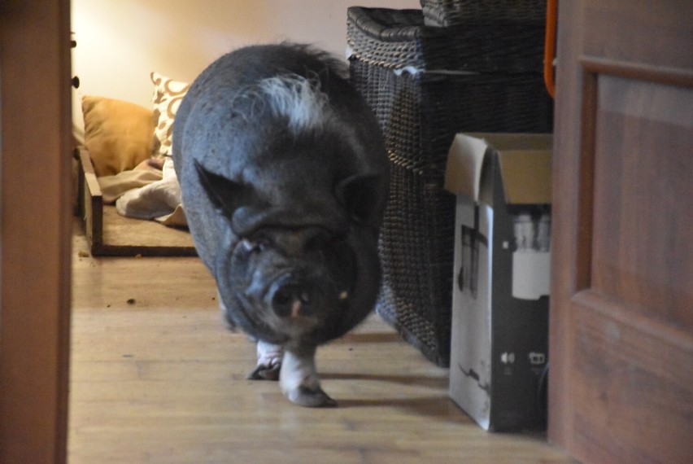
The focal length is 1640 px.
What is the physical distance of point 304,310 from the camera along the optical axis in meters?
3.31

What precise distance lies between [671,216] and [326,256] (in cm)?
101

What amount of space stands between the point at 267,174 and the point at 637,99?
1023 millimetres

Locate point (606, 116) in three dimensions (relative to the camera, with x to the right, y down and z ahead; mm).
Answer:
(447, -198, 2821)

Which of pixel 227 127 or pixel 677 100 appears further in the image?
pixel 227 127

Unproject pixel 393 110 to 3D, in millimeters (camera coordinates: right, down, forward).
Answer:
(124, -323, 4352)

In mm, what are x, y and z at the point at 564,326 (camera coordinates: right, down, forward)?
(408, 175, 3062)

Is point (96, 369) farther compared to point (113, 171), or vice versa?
point (113, 171)

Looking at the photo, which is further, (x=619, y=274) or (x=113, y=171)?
(x=113, y=171)

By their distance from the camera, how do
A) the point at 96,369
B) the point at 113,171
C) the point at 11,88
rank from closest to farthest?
the point at 11,88 → the point at 96,369 → the point at 113,171

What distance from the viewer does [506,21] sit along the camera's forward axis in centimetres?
397

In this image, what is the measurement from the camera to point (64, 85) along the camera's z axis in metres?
2.18

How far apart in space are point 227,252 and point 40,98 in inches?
54.4

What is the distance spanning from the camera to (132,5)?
7385 millimetres

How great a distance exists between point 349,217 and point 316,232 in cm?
16

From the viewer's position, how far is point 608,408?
112 inches

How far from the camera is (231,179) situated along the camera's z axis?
3.54m

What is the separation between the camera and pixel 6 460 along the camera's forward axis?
222 cm

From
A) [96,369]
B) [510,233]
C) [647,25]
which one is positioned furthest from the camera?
[96,369]

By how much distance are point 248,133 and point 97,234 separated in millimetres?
2425

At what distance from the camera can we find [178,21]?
745 cm

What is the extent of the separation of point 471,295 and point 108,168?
3890mm

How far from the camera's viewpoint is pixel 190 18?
7.46 m
